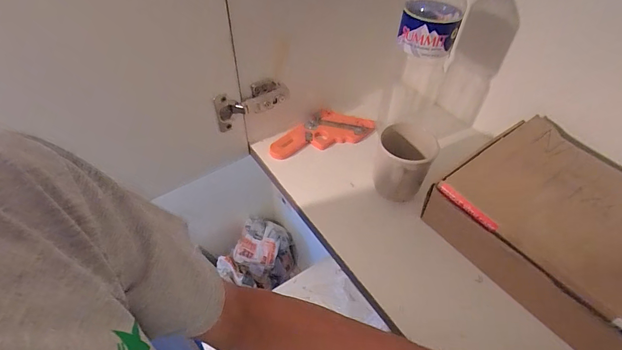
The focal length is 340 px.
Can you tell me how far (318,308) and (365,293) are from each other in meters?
0.08

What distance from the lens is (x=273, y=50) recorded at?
17.96 inches

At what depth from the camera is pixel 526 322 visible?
1.211 feet

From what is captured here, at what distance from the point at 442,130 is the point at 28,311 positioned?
63.6 cm

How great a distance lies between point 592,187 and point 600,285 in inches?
4.88

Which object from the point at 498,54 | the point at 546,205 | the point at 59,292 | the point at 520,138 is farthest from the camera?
the point at 498,54

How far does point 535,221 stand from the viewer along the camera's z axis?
0.38 m

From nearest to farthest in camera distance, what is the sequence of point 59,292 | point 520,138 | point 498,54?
point 59,292, point 520,138, point 498,54

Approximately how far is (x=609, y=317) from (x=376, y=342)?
0.22m

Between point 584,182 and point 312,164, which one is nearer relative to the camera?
point 584,182

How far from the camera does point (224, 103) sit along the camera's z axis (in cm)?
47.6

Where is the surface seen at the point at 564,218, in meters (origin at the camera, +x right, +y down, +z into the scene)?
(0.283, 0.048, 0.378)

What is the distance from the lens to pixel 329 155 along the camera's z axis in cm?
54.9

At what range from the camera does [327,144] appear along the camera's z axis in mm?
560

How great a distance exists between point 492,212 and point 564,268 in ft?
0.28

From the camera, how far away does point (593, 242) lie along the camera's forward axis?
0.36 metres

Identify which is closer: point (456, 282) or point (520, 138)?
point (456, 282)

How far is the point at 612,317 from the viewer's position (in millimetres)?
316

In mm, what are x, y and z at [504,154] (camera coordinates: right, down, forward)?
(251, -26, 439)

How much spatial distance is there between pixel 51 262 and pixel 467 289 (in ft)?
1.34

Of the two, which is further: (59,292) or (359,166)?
(359,166)

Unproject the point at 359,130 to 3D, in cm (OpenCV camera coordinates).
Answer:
(8.3, -7.7, 58.2)

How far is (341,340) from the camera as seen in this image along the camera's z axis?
1.015ft
